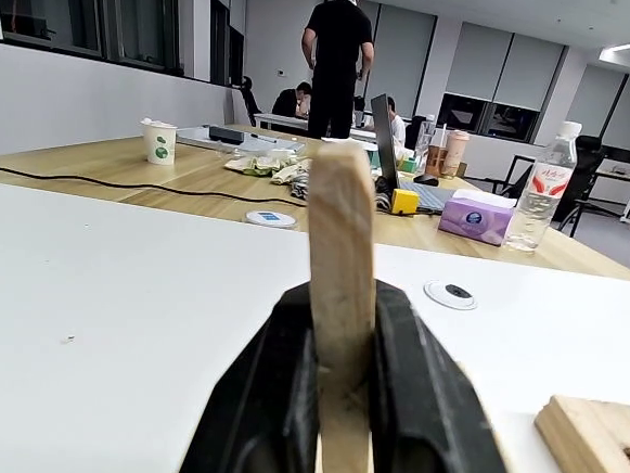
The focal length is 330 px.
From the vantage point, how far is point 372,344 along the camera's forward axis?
2.64 inches

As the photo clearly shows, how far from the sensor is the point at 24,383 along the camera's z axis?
0.623 ft

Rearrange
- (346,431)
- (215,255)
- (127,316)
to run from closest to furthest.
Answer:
1. (346,431)
2. (127,316)
3. (215,255)

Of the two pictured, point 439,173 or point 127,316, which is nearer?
point 127,316

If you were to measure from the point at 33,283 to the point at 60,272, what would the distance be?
0.073 feet

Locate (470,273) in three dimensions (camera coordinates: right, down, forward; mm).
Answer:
(205, 49, 418)

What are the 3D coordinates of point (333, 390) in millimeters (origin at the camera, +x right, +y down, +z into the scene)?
(4, 34, 70)

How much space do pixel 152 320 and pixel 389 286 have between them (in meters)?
0.230

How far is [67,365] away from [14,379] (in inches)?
0.98

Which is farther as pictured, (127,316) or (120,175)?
(120,175)

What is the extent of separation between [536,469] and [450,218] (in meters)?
0.507

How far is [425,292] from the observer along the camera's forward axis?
35.3cm

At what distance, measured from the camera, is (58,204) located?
1.408 ft

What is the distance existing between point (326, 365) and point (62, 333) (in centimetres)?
24.0

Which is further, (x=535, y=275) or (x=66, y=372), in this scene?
(x=535, y=275)

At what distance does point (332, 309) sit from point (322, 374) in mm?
16

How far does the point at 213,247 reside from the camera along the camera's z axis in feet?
1.249

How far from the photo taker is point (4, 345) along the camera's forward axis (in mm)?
214

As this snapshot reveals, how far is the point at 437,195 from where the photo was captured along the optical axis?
891 mm

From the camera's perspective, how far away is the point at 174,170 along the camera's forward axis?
70.9cm

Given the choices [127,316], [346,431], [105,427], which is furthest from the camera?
[127,316]

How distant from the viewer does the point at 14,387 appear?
0.186m

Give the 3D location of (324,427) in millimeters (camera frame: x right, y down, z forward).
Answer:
(2, 45, 74)
